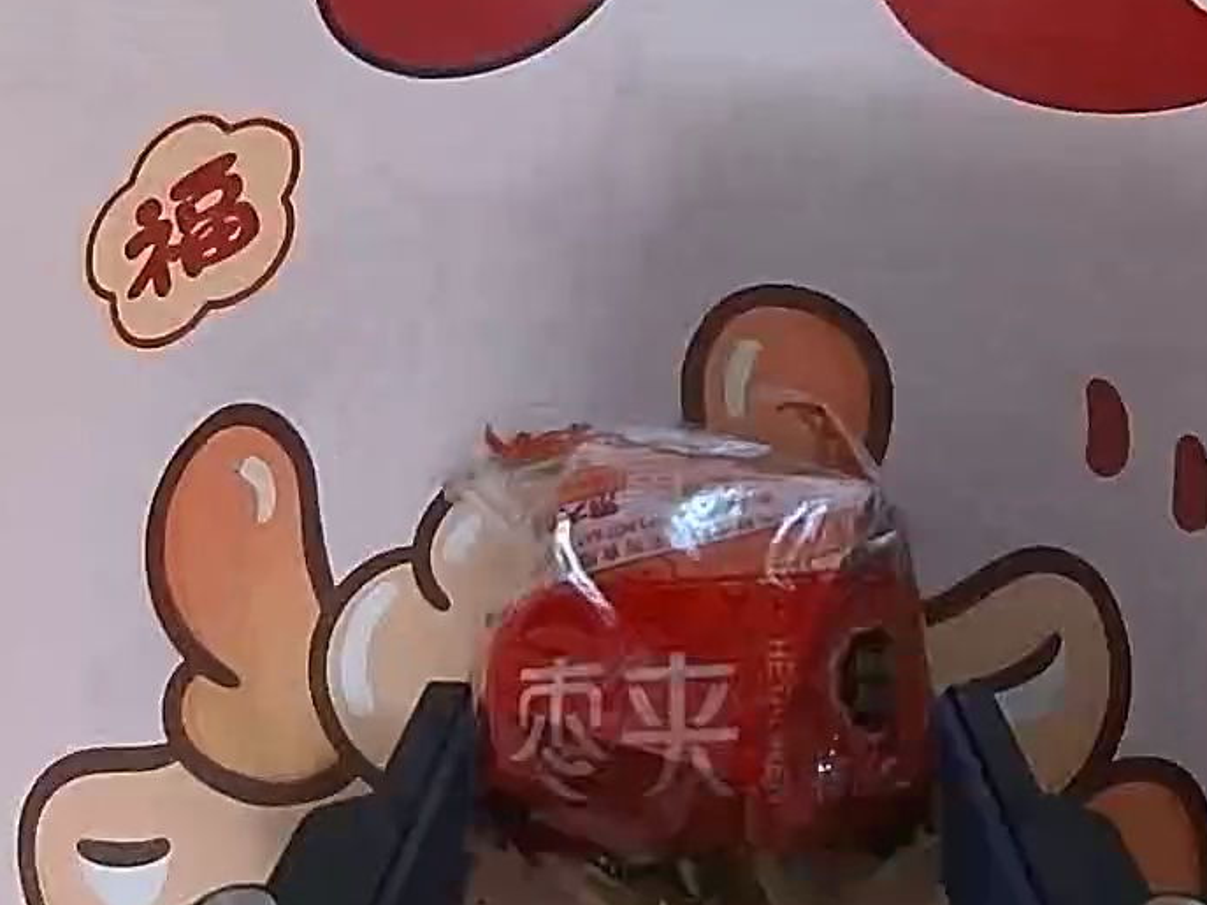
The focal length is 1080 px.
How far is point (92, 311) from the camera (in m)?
0.14
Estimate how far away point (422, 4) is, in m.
0.16
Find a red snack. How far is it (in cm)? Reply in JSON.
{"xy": [714, 673], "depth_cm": 10.3}
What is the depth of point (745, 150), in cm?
14.9
